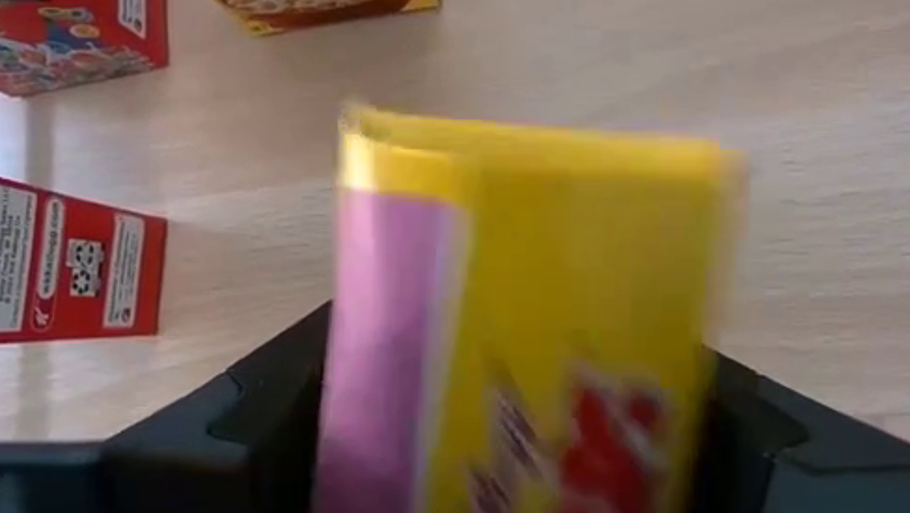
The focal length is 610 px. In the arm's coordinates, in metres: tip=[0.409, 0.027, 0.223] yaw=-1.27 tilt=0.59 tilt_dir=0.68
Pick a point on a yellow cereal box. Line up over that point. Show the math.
Yellow cereal box: pixel (543, 346)
Where the gripper would land: (481, 328)
Gap right in the picture ≈ 0.014 m
Gap up in the picture ≈ -0.002 m
Picture right, in the arm's axes = (cos(yaw), sin(yaw)) = (cos(-1.27), sin(-1.27)) = (0.296, -0.955)
Picture up, in the arm's axes = (-sin(yaw), cos(yaw)) = (0.955, 0.296)
Move = gap right * picture right + gap up * picture up = 0.014 * (0.296, -0.955) + (-0.002) * (0.955, 0.296) = (0.002, -0.014) m
New position = tip + move = (0.409, 0.027) + (0.002, -0.014) = (0.411, 0.013) m
Distance to move = sqrt(0.002^2 + (-0.014)^2) = 0.014 m
Lined up before the move (within 0.02 m)? 0.014 < 0.02, so yes
